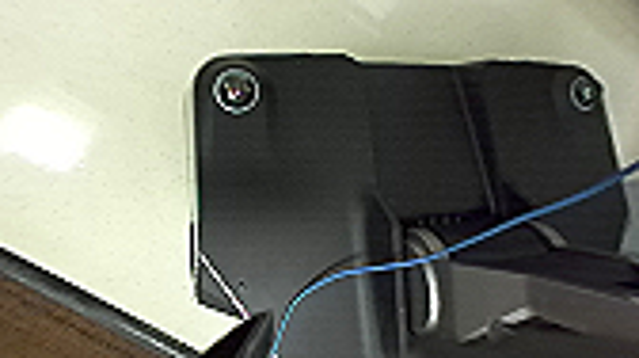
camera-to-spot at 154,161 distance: 26 in
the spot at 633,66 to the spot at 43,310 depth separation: 15 in
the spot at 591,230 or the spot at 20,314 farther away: The spot at 20,314
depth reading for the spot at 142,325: 25 in
